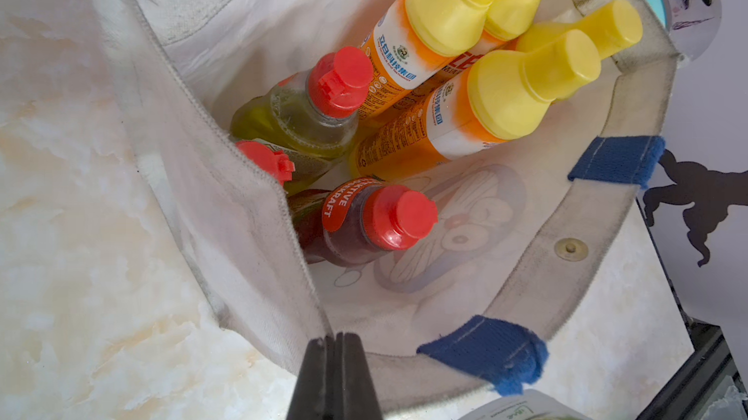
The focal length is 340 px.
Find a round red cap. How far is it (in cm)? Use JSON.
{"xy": [339, 80], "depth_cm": 16.2}
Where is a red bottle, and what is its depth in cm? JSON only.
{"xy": [366, 220], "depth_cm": 16.9}
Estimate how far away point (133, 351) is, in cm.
27.1
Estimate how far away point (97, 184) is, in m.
0.285
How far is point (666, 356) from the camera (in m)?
0.520
